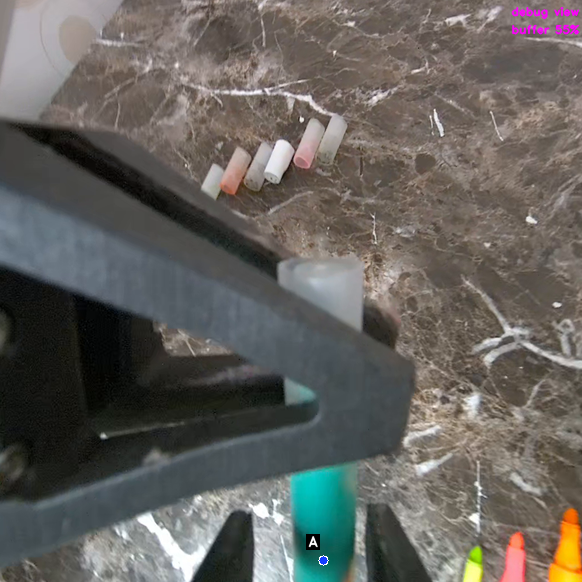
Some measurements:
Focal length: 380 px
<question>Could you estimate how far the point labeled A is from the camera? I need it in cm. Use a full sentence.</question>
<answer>The scene depth at the point labeled A is 8.3 cm.</answer>
